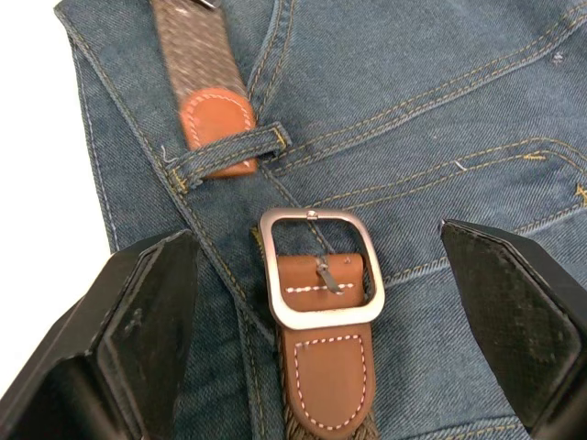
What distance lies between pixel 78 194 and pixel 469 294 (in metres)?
0.12

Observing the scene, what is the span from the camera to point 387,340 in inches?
4.68

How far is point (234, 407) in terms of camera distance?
0.329ft

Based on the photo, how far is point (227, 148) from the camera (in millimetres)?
122

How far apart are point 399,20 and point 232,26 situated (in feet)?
0.27

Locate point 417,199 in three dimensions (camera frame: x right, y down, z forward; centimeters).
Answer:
(4.8, -0.7, 14.0)

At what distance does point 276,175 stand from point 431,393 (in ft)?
0.29

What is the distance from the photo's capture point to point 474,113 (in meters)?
0.16

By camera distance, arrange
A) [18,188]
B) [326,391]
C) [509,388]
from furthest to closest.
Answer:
[18,188] → [326,391] → [509,388]

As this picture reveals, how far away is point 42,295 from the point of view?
0.344ft

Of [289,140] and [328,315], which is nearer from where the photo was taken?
[328,315]

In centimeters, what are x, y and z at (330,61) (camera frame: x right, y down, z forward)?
(1.6, -7.0, 16.1)

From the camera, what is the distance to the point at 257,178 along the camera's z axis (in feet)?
0.42

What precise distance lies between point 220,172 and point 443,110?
104mm

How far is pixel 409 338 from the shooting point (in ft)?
0.39

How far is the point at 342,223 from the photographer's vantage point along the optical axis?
0.12 m

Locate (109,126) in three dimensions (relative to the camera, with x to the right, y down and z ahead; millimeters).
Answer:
(-66, -32, 128)

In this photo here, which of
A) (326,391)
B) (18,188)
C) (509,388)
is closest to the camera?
(509,388)

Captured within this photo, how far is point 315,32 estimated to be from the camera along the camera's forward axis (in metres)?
0.17

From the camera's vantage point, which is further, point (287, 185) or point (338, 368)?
point (287, 185)

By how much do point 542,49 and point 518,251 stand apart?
16.8cm

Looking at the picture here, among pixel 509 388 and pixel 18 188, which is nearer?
pixel 509 388
